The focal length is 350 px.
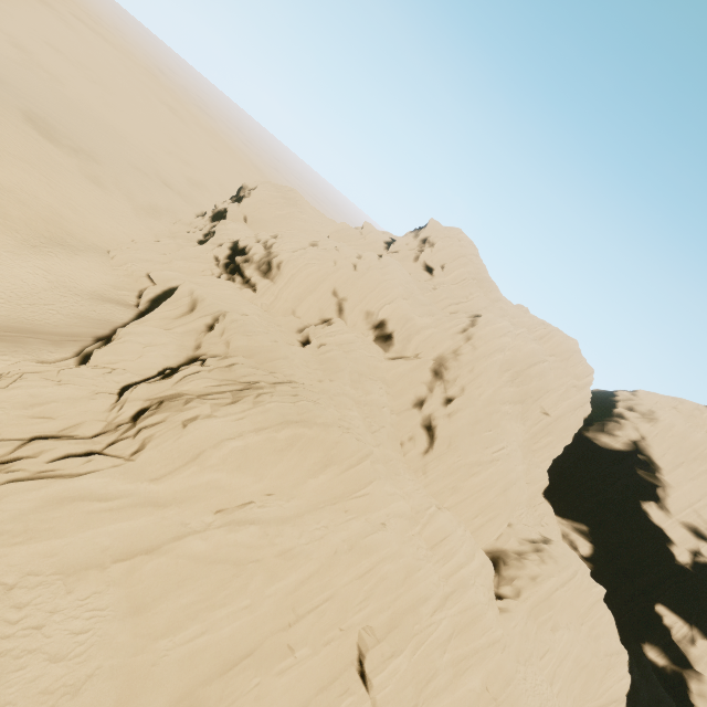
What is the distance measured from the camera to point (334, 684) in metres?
16.2

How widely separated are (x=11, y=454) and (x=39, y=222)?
30212 millimetres

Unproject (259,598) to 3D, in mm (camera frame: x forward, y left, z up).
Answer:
(13984, 3736, -9680)

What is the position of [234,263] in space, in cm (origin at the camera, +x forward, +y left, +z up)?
(3759, 1263, 957)

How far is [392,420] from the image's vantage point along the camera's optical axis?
2777 centimetres

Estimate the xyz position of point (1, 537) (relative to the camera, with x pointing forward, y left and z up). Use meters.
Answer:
(9.57, 9.53, -4.98)

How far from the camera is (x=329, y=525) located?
1688 centimetres

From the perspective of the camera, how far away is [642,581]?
3281 cm

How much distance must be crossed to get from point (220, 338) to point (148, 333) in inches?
163

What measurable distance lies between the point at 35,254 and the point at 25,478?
27130mm

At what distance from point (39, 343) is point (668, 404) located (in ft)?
197

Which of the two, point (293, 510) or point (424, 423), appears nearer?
point (293, 510)

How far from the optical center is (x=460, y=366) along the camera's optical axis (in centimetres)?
3019

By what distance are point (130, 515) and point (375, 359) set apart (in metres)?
20.8

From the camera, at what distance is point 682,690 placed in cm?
2770

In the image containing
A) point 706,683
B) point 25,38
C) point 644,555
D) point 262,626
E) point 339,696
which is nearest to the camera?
point 262,626

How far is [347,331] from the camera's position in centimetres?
3028

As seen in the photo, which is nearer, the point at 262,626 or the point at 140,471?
the point at 140,471

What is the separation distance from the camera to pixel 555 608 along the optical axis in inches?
1042

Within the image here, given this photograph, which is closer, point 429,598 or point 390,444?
point 429,598

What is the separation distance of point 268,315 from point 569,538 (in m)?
37.9

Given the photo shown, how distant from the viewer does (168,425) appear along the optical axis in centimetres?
1363

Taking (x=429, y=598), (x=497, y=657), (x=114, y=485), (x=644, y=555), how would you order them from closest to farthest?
(x=114, y=485), (x=429, y=598), (x=497, y=657), (x=644, y=555)
